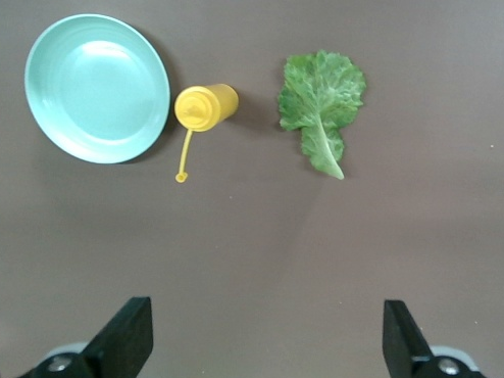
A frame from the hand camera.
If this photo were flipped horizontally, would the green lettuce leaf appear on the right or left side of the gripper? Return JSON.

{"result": "left"}

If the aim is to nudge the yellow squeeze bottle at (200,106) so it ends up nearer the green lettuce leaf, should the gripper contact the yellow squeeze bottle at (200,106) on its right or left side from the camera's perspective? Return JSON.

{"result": "left"}

